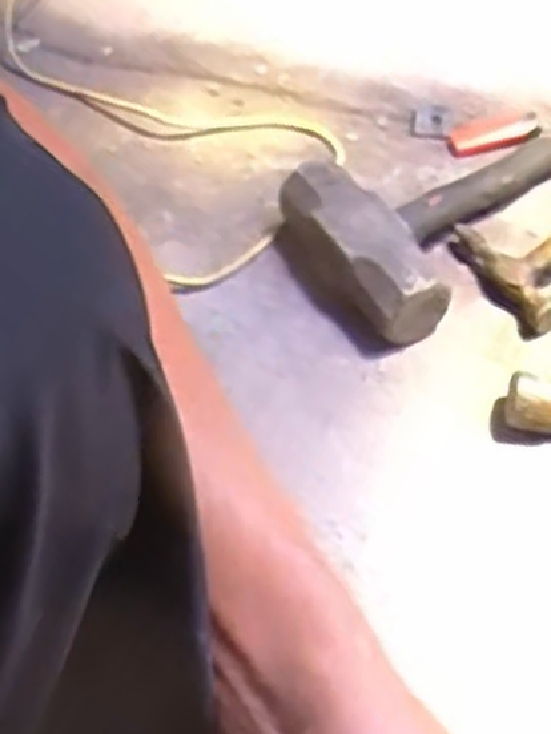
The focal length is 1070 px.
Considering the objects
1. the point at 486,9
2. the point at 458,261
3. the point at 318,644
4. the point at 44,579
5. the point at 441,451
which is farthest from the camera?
the point at 486,9

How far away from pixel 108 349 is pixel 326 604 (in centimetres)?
12.8

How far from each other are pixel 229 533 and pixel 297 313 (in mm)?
499

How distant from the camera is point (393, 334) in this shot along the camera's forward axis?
770mm

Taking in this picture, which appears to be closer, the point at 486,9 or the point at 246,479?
the point at 246,479

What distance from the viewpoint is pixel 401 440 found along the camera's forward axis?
758 millimetres

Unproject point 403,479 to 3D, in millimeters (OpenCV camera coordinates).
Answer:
(89, 77, 763)

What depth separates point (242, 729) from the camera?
0.314m

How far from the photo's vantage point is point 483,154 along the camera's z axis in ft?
2.904

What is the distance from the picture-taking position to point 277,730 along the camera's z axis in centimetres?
30.6

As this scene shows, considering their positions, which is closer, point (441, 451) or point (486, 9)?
point (441, 451)

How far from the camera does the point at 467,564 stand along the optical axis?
30.40 inches

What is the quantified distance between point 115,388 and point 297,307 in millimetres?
590

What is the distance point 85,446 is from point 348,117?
0.754m

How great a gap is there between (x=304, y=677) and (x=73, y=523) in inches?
3.88

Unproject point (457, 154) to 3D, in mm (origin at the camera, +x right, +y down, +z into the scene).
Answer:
(156, -182, 905)

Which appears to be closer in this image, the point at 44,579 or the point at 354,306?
the point at 44,579

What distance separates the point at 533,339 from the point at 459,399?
0.079 metres

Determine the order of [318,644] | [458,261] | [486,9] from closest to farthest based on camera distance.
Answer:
1. [318,644]
2. [458,261]
3. [486,9]

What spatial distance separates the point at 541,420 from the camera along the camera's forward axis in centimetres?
72.3

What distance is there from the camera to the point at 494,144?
89.4 centimetres

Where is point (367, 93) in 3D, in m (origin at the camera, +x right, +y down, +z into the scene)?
(0.084, -0.245, 0.940)

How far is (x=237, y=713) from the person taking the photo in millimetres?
315
